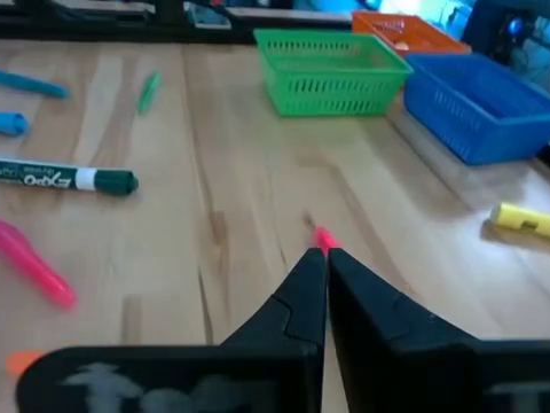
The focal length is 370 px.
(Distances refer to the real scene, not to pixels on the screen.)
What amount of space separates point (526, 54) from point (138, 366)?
3.92 m

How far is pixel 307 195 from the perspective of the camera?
0.30 metres

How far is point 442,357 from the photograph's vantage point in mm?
42

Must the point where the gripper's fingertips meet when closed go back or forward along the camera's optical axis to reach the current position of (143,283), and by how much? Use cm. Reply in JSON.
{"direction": "forward", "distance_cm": 11.9}

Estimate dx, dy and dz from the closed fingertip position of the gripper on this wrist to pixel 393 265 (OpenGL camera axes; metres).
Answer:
(0.065, -0.023, -0.146)

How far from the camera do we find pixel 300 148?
0.35 metres

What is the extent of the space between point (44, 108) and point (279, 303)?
0.38 metres

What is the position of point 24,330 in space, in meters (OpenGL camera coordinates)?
(-0.129, -0.064, -0.200)

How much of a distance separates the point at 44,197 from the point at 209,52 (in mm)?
317

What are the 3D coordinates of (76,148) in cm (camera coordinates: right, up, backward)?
(-16.6, 4.9, -32.1)

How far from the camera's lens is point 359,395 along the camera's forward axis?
7.5cm

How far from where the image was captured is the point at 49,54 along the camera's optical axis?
17.85 inches

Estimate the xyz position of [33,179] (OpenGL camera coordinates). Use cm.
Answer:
(-17.0, 1.9, -27.3)

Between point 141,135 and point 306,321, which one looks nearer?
point 306,321

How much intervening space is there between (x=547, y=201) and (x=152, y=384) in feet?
1.28

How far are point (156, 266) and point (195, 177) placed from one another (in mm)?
93

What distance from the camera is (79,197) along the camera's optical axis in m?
0.28

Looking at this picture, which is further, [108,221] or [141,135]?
[141,135]

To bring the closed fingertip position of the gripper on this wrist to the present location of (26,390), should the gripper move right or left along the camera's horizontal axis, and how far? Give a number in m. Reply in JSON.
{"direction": "left", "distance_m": 0.041}

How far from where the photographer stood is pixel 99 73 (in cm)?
42.8

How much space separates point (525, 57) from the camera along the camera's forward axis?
9.864ft

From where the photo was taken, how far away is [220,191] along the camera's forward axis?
0.30 meters

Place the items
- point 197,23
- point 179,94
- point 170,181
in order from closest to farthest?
point 170,181 → point 179,94 → point 197,23

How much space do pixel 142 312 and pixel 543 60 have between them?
3833mm

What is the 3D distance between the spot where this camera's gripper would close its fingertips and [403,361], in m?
0.06

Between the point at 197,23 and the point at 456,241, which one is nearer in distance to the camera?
the point at 456,241

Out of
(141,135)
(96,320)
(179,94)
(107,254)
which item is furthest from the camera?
(179,94)
